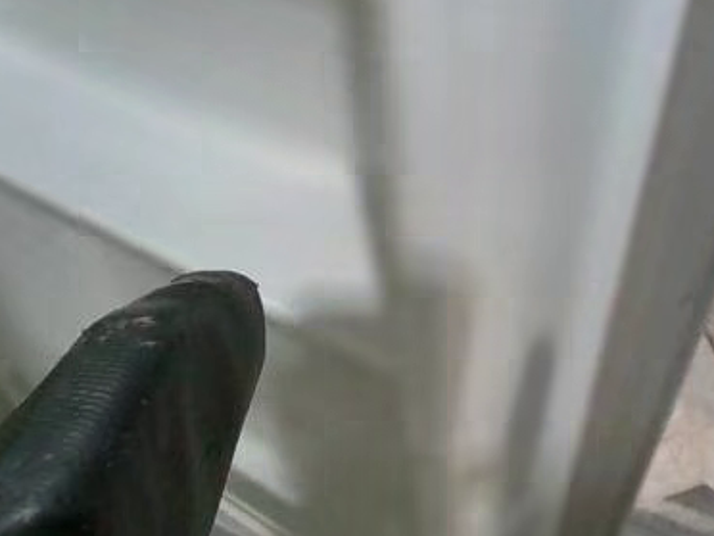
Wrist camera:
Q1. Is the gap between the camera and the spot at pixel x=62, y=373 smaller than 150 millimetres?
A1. yes

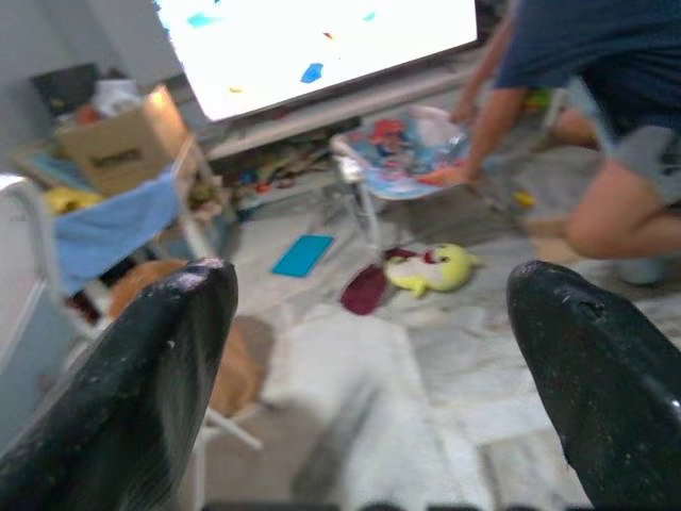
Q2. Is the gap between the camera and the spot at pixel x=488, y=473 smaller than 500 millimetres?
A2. no

